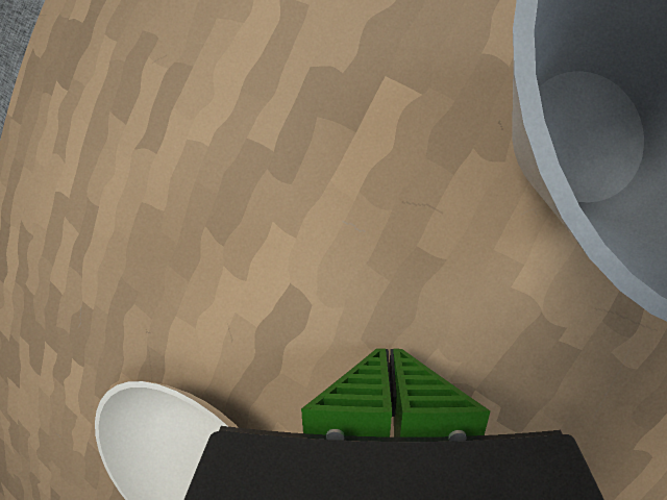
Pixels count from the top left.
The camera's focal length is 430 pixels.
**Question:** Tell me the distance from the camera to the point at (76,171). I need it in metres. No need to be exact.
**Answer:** 0.21

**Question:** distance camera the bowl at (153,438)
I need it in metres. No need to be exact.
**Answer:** 0.22

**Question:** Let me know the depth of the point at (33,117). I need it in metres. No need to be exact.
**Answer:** 0.22

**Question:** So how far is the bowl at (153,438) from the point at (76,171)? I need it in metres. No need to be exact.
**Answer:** 0.16

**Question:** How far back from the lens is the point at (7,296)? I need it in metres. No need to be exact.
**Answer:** 0.25

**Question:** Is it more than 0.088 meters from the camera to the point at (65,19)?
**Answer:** Yes.

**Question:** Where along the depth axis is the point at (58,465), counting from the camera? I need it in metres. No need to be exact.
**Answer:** 0.27

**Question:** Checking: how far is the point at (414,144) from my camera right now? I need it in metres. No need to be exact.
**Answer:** 0.16

